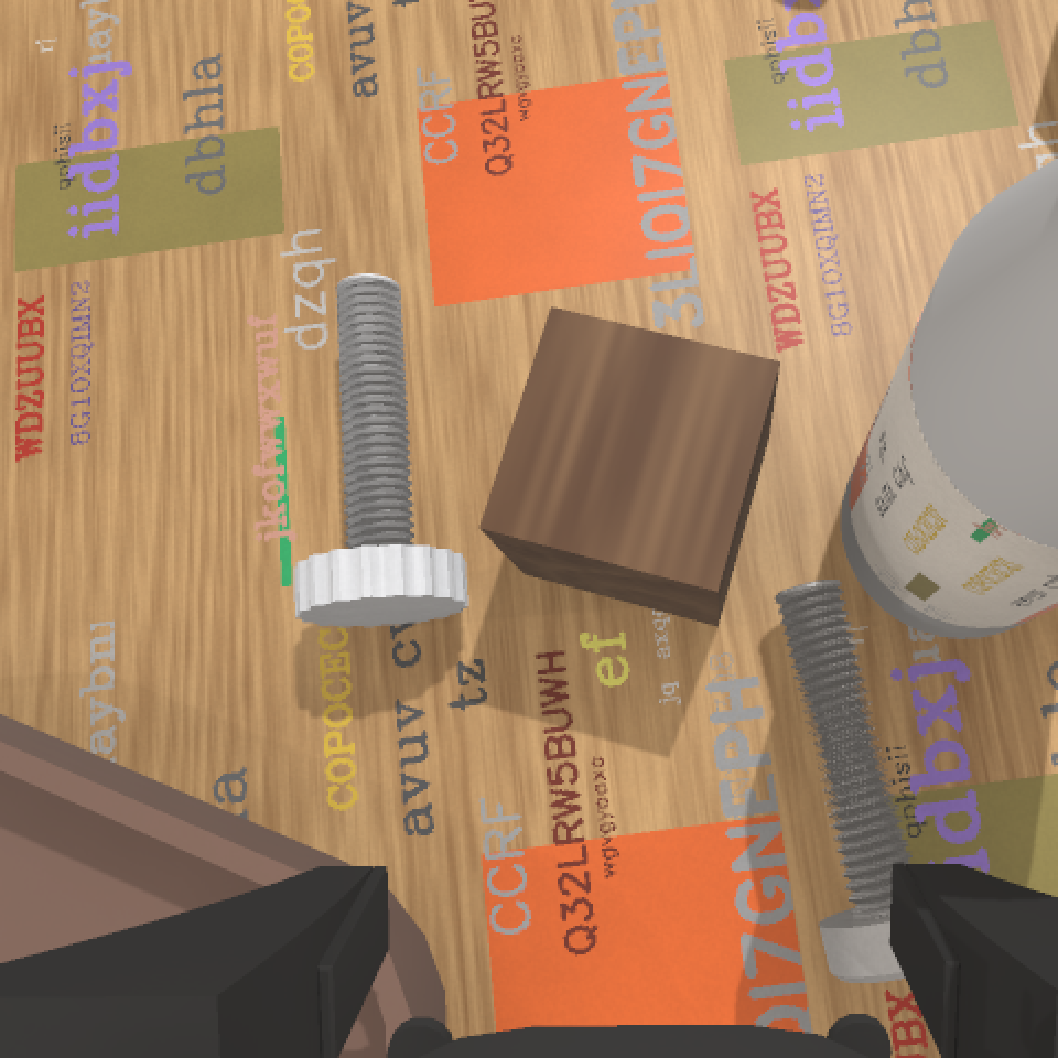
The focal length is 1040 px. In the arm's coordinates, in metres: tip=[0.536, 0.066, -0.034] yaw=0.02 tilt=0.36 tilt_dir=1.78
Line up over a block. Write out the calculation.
Block: at (633, 463)
Spot straight below the gripper: (659, 873)
Offset right in the image ≈ -0.001 m
Offset up in the image ≈ 0.063 m
Image right, in the arm's axes = (cos(yaw), sin(yaw)) = (cos(0.02), sin(0.02)) = (1.000, 0.020)
Image up, in the arm's axes = (-sin(yaw), cos(yaw)) = (-0.020, 1.000)
Move = offset right × image right + offset up × image up = -0.001 × (1.000, 0.020) + 0.063 × (-0.020, 1.000) = (-0.002, 0.063) m
New position = tip + move = (0.536, 0.066) + (-0.002, 0.063) = (0.534, 0.129) m
Length of the move = √((-0.002)² + 0.063²) = 0.063 m
Lined up before moving (within 0.02 m)? 0.063 ≥ 0.02, so no
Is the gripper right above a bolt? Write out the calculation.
Bolt: at (854, 779)
Spot straight below the gripper: (659, 873)
Offset right in the image ≈ 0.032 m
Offset up in the image ≈ 0.016 m
Image right, in the arm's axes = (cos(yaw), sin(yaw)) = (cos(0.02), sin(0.02)) = (1.000, 0.020)
Image up, in the arm's axes = (-sin(yaw), cos(yaw)) = (-0.020, 1.000)
Move = offset right × image right + offset up × image up = 0.032 × (1.000, 0.020) + 0.016 × (-0.020, 1.000) = (0.032, 0.017) m
New position = tip + move = (0.536, 0.066) + (0.032, 0.017) = (0.568, 0.083) m
Length of the move = √(0.032² + 0.017²) = 0.036 m
Lined up (within 0.02 m)? 0.036 ≥ 0.02, so no
